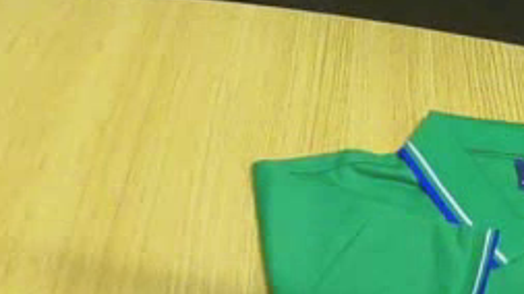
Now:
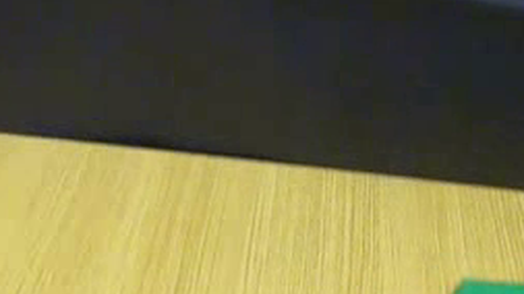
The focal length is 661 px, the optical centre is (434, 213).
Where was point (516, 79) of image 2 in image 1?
out of view
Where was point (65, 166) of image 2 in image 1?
[48, 14]
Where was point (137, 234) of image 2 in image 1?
[112, 68]
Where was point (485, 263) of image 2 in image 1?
[454, 101]
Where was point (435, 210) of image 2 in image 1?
[408, 50]
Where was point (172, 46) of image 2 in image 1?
out of view
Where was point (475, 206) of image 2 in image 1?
[446, 55]
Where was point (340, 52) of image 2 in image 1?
out of view
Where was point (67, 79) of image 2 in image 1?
out of view
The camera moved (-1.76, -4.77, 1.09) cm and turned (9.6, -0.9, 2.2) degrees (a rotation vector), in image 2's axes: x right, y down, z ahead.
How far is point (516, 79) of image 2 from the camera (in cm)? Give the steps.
In image 1: out of view, so can't triangulate
Depth ≈ 43.7 cm
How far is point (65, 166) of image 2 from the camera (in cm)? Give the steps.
In image 1: (48, 14)
Lens distortion: too large to triangulate
Depth ≈ 43.9 cm
